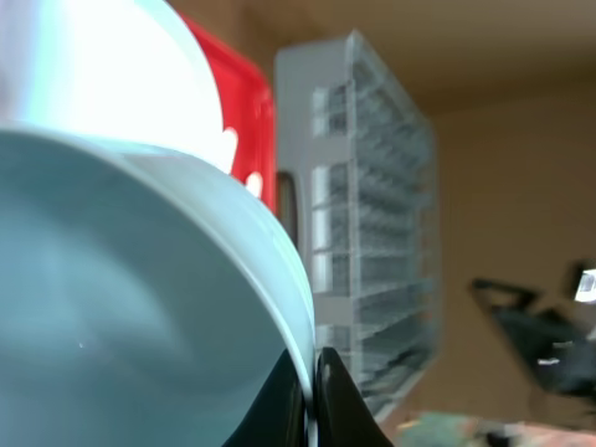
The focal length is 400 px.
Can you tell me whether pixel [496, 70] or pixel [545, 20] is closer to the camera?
pixel [545, 20]
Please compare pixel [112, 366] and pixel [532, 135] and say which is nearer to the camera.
pixel [112, 366]
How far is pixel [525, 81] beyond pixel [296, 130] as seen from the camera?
0.29 m
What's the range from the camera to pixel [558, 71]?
0.74 m
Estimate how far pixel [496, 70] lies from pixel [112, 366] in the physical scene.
0.82 m
